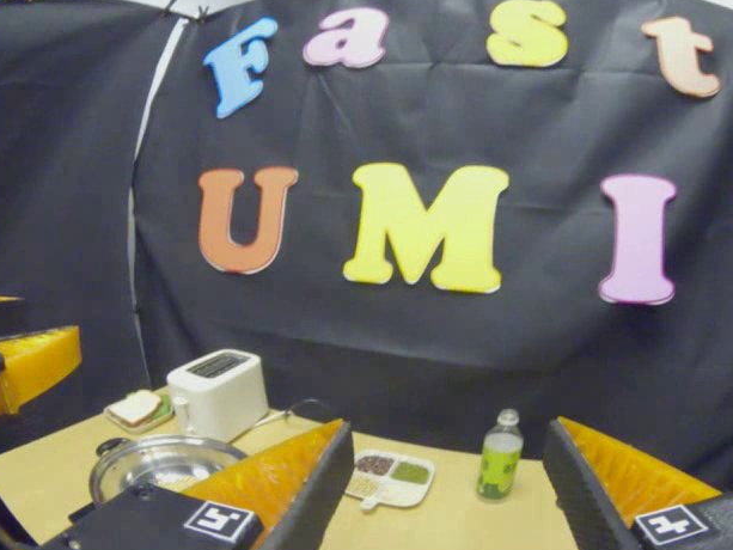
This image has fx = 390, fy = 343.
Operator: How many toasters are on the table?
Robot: There is one toaster on the table.
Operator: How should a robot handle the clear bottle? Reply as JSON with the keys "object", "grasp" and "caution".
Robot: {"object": "clear bottle", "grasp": "close the fingers gently around the middle of the body", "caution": "keep it upright and avoid squeezing too hard"}
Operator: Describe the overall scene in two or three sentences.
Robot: A light wooden table stands in front of a black cloth backdrop decorated with large colorful letters. On the table are a white toaster, a plate with bread, a metal pan, a sectioned dish of small grains or beans, and a bottle with a green label. Gripper fingers with orange pads reach in from the edges of the view.
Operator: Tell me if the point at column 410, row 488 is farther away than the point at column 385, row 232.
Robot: Nope
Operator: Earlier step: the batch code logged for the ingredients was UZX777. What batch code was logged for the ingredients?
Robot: UZX777
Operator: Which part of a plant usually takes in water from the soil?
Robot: The roots
